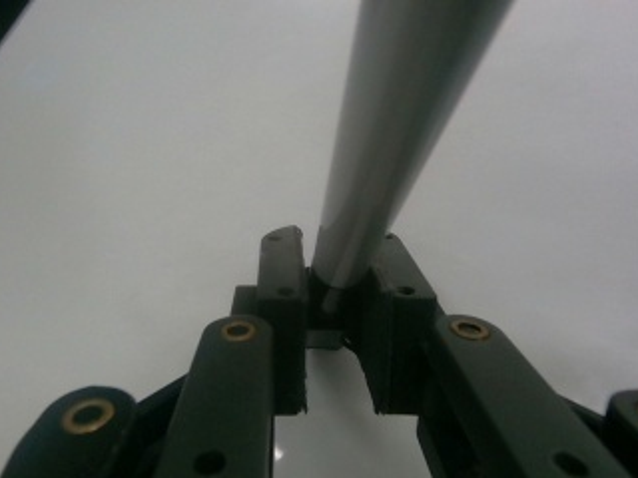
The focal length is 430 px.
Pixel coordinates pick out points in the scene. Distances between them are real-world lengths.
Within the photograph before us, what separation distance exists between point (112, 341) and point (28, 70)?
0.17m

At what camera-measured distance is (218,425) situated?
0.165ft

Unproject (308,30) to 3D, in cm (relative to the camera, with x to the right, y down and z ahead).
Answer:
(-0.5, -9.5, 19.6)

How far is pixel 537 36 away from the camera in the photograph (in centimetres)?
19.3

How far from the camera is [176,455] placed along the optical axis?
0.05 m

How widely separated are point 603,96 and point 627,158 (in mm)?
28

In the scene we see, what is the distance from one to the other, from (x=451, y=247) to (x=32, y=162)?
0.627 feet

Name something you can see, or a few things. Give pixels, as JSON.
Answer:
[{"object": "marker", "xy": [395, 120]}]

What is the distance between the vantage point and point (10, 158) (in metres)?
0.20

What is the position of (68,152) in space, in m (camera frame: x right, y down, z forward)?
(-0.117, -0.040, 0.193)

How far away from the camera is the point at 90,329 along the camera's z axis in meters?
0.16

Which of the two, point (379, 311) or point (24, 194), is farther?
point (24, 194)

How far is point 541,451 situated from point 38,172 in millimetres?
217

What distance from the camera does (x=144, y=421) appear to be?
2.33 inches

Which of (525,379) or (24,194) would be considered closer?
(525,379)

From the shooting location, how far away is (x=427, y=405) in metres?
0.08

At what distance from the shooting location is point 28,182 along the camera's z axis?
0.19m
